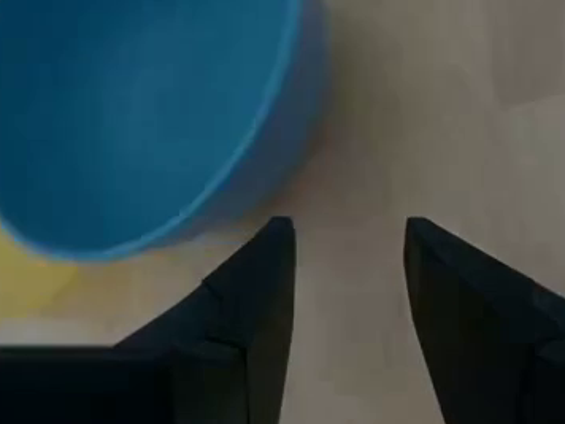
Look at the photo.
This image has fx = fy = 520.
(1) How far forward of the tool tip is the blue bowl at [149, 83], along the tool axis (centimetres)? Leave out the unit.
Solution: 14.0
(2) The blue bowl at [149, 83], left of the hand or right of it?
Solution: left
